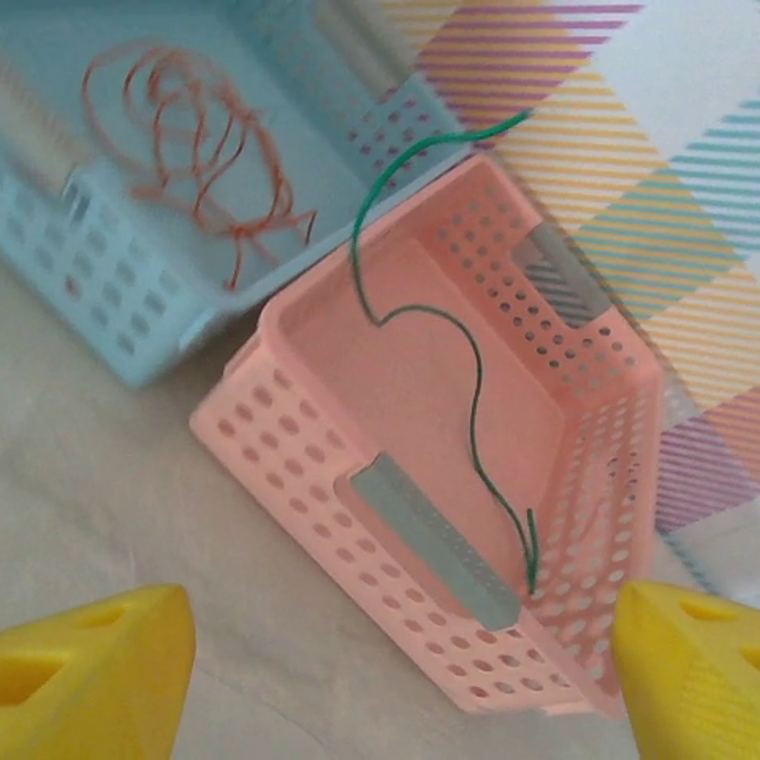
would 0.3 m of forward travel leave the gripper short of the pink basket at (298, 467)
nope

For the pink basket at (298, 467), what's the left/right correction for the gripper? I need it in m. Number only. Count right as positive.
-0.040

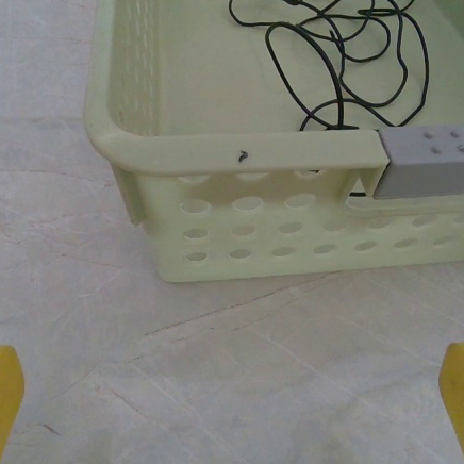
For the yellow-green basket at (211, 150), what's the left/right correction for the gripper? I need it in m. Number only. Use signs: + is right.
-0.004

